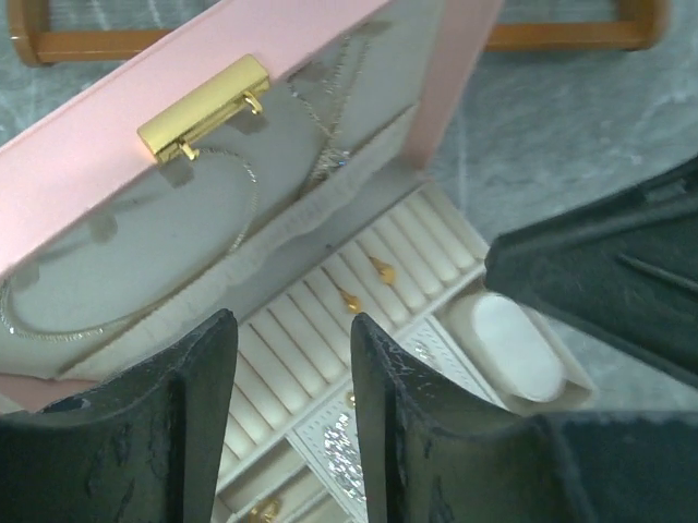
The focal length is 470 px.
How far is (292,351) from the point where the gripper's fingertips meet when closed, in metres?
0.133

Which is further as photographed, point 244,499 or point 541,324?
point 541,324

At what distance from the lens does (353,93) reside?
18.8cm

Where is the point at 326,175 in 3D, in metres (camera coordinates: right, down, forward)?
(-0.012, -0.043, 0.236)

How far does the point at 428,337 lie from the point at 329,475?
0.097 m

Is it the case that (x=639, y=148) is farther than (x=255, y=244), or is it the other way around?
(x=639, y=148)

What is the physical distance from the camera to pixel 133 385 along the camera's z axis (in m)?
0.084

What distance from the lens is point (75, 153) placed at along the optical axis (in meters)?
0.103

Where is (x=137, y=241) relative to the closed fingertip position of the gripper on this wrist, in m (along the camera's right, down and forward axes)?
(-0.057, -0.026, 0.013)

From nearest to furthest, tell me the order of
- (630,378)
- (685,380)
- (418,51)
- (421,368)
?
1. (421,368)
2. (685,380)
3. (418,51)
4. (630,378)

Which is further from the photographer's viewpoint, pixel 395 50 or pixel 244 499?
pixel 244 499

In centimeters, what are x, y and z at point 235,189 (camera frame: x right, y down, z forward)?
(-4.5, -2.8, 18.1)

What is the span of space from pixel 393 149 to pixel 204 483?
20.9 cm

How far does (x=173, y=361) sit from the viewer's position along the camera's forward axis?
3.84 inches

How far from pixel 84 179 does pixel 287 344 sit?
188mm

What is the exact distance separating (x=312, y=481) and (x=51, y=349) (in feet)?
0.547

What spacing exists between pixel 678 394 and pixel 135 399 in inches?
17.60

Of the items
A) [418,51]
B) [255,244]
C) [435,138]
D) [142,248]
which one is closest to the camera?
[142,248]

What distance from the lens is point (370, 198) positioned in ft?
0.968

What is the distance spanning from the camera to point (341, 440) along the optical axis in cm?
26.8

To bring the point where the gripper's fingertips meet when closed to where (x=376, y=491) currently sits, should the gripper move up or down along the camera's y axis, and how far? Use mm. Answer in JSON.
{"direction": "down", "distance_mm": 32}

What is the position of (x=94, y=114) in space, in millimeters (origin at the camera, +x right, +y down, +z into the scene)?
(-59, -34, 104)

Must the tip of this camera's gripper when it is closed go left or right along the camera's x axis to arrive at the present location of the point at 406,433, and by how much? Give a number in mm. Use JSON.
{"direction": "right", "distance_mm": 27}

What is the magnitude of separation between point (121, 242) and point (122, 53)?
0.780 ft

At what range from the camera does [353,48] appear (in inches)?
6.36

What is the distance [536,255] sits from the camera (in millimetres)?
141

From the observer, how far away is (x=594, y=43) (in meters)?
0.395
